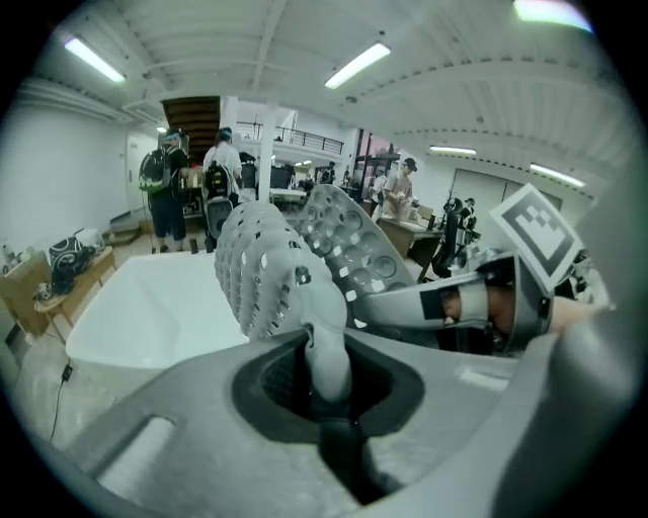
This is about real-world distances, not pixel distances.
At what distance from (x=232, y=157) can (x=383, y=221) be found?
1839mm

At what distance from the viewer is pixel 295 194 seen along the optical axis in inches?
118.87

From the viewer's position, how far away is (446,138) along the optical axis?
2.531 m

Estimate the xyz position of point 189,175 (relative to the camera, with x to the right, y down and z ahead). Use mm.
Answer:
(-2503, -1510, 2153)

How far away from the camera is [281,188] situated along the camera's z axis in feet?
10.845

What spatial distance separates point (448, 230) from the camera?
139.1 centimetres

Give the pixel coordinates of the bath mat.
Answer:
[268,267]

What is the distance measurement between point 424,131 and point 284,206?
3.990m

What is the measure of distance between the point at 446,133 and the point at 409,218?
116.88 inches

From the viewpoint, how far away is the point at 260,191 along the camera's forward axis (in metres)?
2.805

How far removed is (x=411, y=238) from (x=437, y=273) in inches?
24.27

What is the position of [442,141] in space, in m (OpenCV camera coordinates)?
(3.007, -2.876, 2.719)

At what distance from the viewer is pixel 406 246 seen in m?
1.459

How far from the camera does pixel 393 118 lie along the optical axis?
8.734ft

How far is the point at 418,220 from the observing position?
5.910 feet
